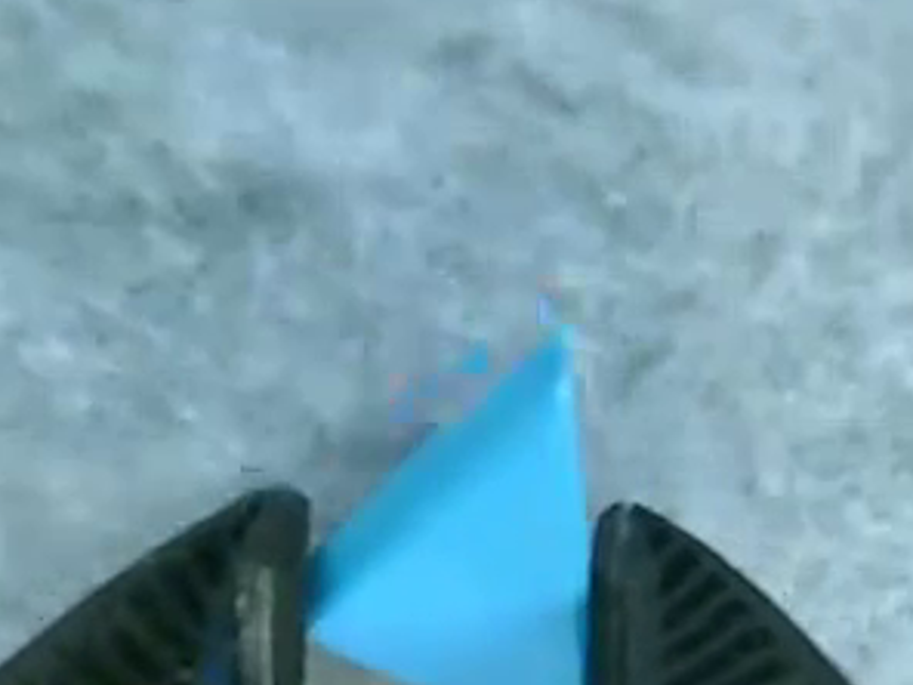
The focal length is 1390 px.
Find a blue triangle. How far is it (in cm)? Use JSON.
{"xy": [454, 581], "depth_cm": 11.1}
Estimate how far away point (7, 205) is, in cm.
11.6
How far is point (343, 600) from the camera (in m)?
0.11
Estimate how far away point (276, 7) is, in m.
0.11
